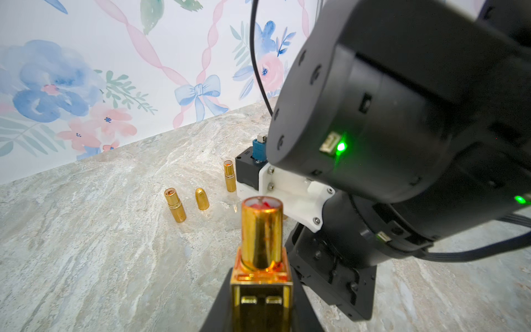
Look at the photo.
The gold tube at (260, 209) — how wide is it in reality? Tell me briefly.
The gold tube at (260, 209): about 16 millimetres.
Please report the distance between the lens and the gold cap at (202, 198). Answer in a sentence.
Its depth is about 313 millimetres.
